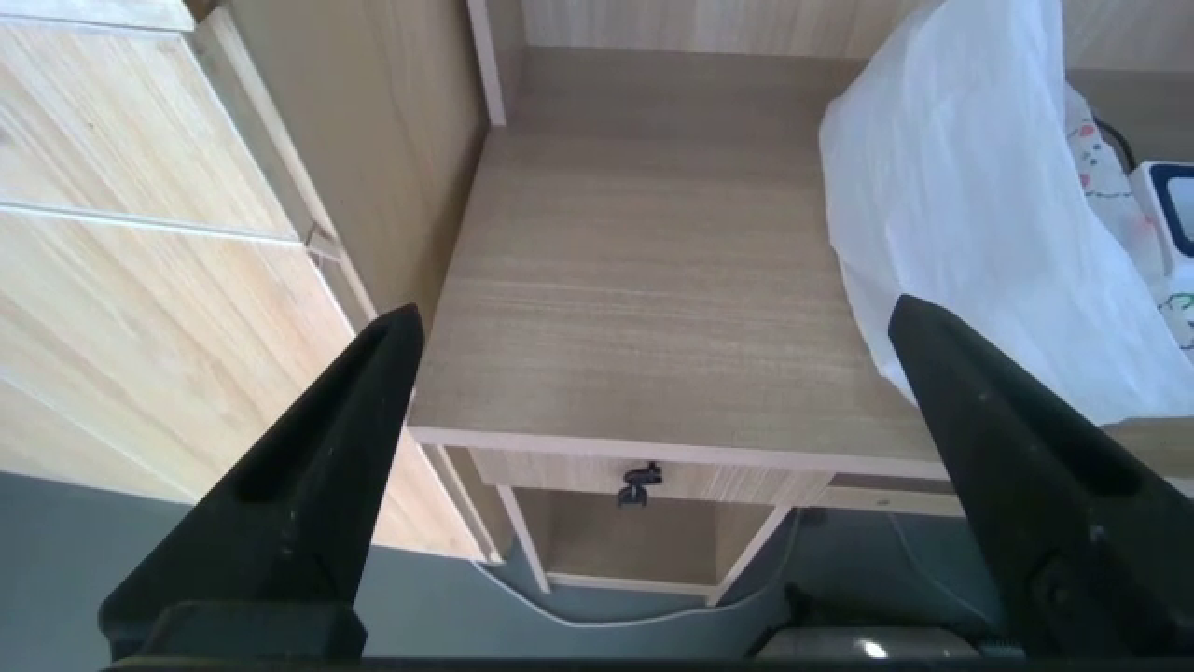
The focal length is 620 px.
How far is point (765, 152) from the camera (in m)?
0.565
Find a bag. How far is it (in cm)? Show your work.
Pixel: (971, 206)
Opposite edges: (847, 289), (1087, 200)
Size in the image = √((1087 − 847)² + (289 − 200)²) = 256 px
Physical size ≈ 15.6 cm
Depth = focal length × physical size / size in the image = 620 × 15.6 / 256 = 37.8 cm
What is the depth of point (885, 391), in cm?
42.5
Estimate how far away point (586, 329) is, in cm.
44.9
